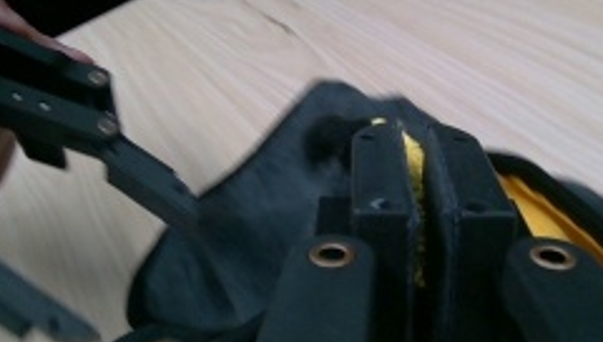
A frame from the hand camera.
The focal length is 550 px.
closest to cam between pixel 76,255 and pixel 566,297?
pixel 566,297
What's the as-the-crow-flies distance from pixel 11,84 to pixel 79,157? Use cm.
about 18.3 centimeters
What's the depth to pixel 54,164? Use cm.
about 25.2 centimeters
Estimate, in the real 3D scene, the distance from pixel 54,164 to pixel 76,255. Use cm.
about 8.3 centimeters
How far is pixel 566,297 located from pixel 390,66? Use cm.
about 31.1 centimeters
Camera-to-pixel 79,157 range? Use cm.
about 38.4 centimeters
